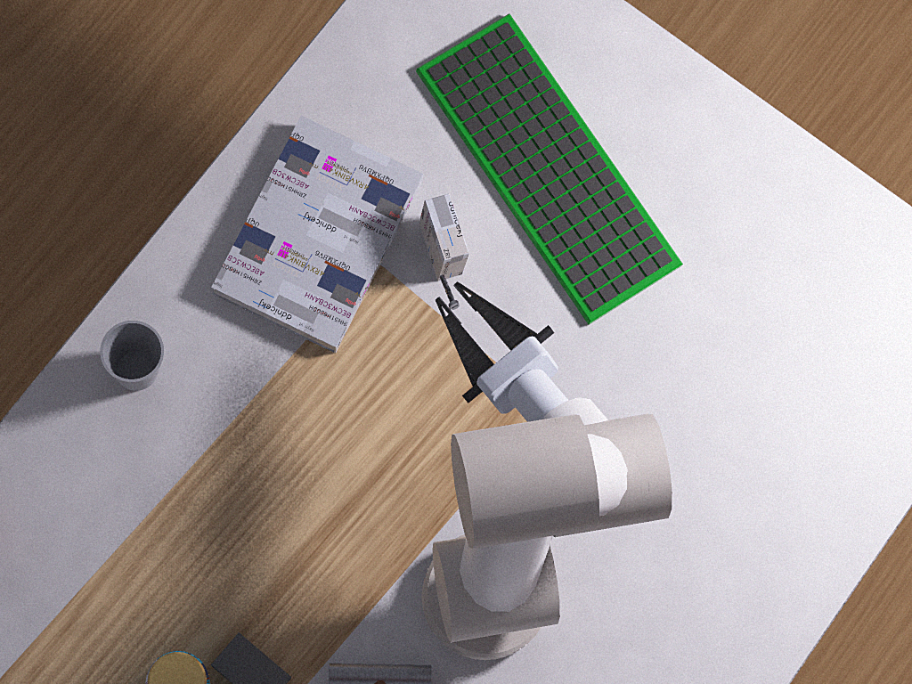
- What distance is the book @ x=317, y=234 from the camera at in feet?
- 8.2 feet.
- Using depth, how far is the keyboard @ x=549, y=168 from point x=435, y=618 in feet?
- 1.8 feet.
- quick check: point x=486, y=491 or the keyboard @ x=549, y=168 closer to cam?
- Point x=486, y=491.
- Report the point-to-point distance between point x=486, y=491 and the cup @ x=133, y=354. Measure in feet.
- 2.2 feet.
